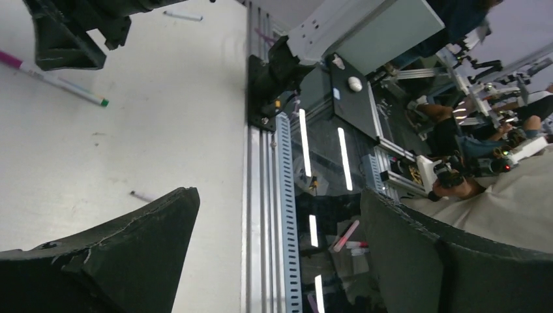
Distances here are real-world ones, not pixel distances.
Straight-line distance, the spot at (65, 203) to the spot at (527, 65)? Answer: About 3.34 m.
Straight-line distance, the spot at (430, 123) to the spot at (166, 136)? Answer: About 3.08 m.
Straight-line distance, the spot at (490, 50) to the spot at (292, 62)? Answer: About 2.80 m.
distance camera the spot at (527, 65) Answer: Close to 2.46 m.
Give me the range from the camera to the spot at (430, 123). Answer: Maybe 2.95 m.
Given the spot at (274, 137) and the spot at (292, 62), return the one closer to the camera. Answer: The spot at (292, 62), I think.
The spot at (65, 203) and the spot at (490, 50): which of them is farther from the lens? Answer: Farther: the spot at (490, 50)
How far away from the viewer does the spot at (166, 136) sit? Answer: It's 0.44 m away.
